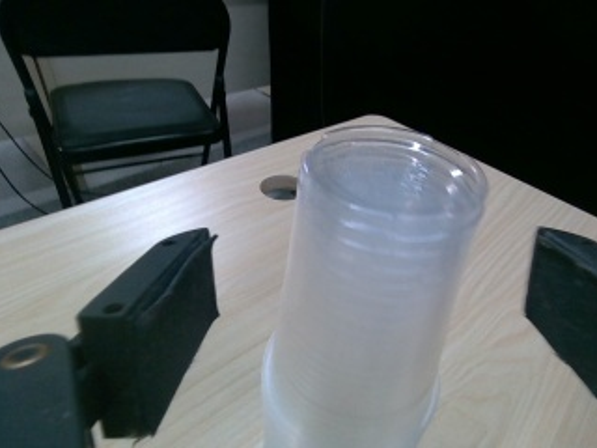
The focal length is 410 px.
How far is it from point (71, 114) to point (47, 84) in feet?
0.955

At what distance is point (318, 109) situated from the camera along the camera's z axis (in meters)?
1.531

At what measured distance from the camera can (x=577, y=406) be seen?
25.2cm

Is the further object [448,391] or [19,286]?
[19,286]

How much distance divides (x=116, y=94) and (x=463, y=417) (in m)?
1.178

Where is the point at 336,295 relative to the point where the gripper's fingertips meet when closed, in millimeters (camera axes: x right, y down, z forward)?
(-8, 13, 1)

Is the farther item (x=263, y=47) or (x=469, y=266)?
(x=263, y=47)

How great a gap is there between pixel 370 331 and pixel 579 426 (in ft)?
0.736

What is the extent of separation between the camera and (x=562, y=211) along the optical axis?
431 mm

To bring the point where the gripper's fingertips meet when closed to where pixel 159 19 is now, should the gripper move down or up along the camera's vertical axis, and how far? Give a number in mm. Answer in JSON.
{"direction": "up", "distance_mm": 438}

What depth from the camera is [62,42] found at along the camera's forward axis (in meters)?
0.833

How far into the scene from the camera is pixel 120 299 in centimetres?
6.9

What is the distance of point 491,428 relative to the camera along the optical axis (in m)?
0.240

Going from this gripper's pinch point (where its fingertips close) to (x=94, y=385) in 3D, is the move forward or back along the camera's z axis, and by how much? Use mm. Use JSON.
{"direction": "back", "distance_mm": 46}

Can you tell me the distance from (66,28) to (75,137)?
0.774 ft

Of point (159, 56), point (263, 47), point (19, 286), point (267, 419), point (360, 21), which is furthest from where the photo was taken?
point (263, 47)

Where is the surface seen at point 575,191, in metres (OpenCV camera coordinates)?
(0.596, -0.070, 0.821)

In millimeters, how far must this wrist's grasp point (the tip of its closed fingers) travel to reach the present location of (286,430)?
81

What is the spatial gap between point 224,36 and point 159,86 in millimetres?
325

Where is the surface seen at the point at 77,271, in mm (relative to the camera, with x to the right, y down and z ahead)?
(-170, 37, 327)

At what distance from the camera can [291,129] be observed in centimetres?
155.3

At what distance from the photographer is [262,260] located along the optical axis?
347mm

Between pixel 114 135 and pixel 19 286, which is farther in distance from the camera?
pixel 114 135

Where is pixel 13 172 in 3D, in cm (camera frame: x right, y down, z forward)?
(-83.7, -15.2, 126.0)

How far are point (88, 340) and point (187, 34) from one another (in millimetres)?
993

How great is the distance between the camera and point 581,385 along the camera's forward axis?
264mm

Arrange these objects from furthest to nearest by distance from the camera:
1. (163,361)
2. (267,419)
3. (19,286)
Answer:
(19,286) > (267,419) > (163,361)
